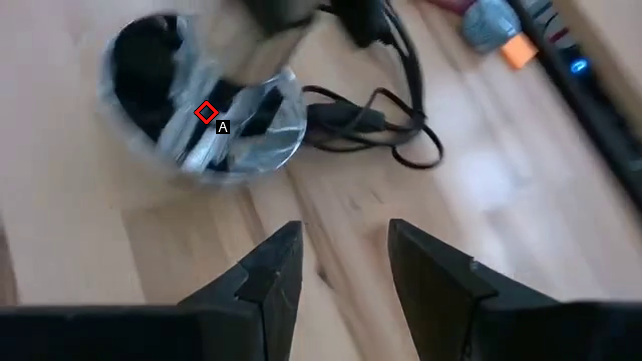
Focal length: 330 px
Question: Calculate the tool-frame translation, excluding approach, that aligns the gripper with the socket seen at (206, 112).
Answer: Depth aside, aligning with the socket seen at (206, 112) needs a move of 6.6 cm left and 3.2 cm up.

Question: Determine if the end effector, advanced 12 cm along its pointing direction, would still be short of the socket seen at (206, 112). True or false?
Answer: false

